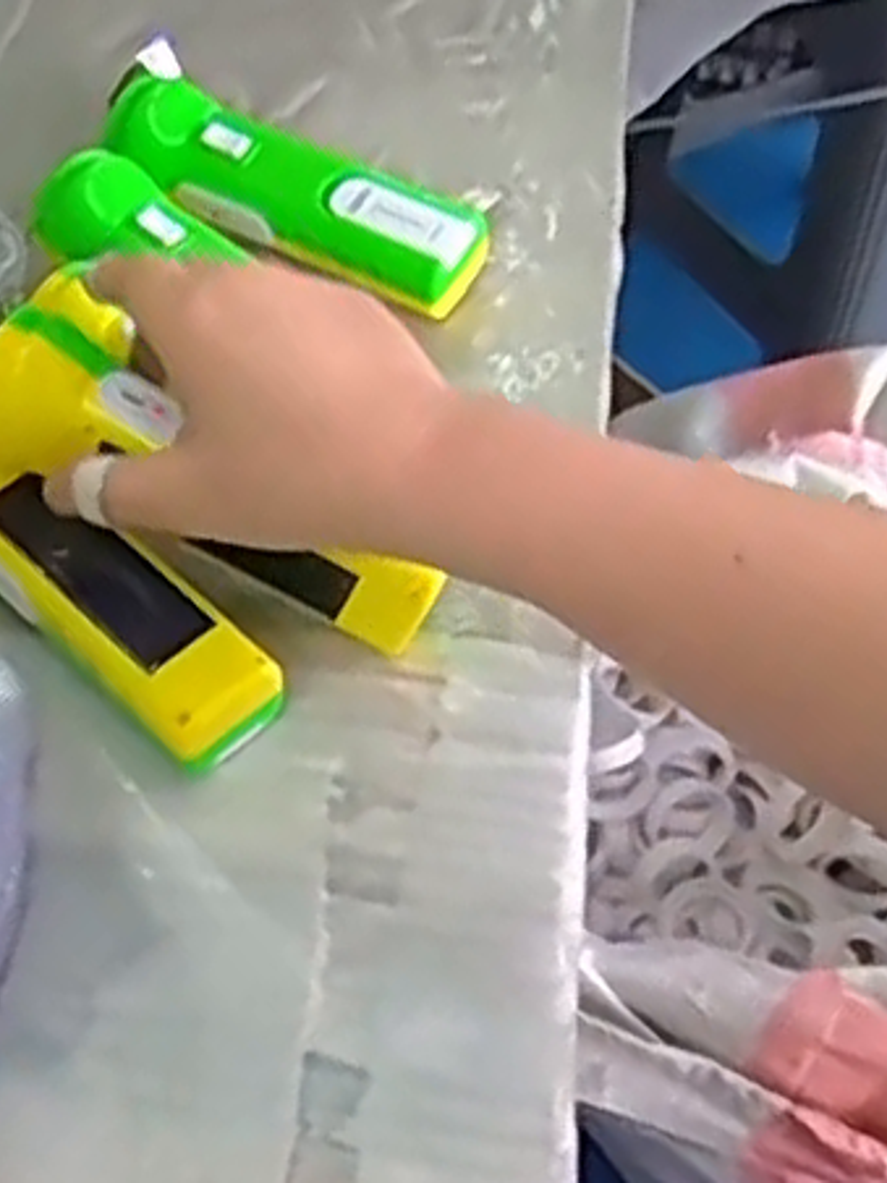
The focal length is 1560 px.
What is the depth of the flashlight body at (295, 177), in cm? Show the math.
Edges: (108, 110), (479, 274)
Real span ≈ 16.3 cm
Span in the image = √((479 - 108)² + (274 - 110)²) = 406 px
Depth = focal length × real span / span in the image = 1560 × 16.3 / 406 = 62.6 cm
